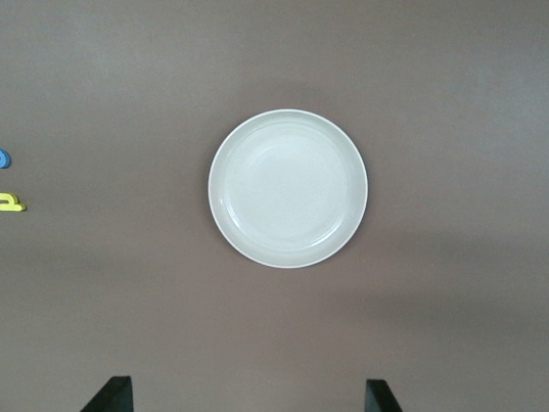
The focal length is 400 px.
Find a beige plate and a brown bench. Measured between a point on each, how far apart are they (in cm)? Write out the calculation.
Beige plate: pixel (286, 187), depth ≈ 51.2 cm
Brown bench: pixel (481, 305), depth ≈ 54.7 cm
Difference across the image ≈ 31.4 cm
Depth difference = 54.7 - 51.2 = 3.5 cm
Straight-line distance = √(difference across the image² + depth difference²) = √(31.4² + 3.5²) = 31.6 cm
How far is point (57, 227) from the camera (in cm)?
54.4
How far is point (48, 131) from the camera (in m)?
0.510
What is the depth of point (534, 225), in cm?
51.6
